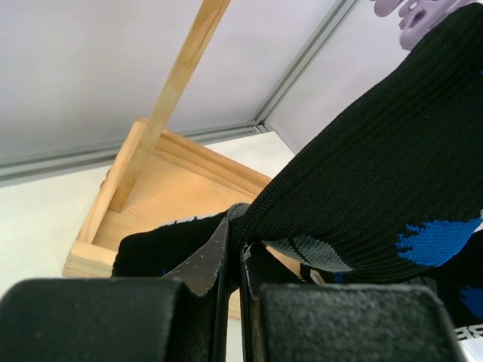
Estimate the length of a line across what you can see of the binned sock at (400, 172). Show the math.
Actual size ~ 7.2 cm
Edges: (344, 111), (465, 242)
Size in the image = sqrt((465 - 344)**2 + (242 - 111)**2) = 178 px
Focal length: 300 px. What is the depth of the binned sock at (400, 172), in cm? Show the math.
Depth = focal length * actual size / size in the image = 300 * 7.2 / 178 = 12.1 cm
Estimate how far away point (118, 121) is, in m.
0.471
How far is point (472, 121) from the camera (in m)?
0.118
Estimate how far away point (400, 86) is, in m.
0.117
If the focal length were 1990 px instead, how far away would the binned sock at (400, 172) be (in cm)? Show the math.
Depth = focal length * actual size / size in the image = 1990 * 7.2 / 178 = 80.5 cm
